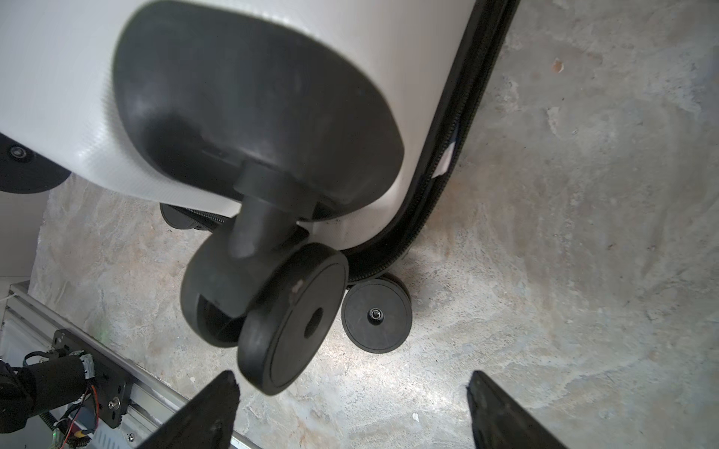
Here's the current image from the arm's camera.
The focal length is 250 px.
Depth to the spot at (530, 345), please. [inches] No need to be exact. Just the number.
8

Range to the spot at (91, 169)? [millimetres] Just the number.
82

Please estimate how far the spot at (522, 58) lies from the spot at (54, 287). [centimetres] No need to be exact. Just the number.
77

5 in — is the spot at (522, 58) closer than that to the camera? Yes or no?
No.

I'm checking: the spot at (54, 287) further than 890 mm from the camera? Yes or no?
No.

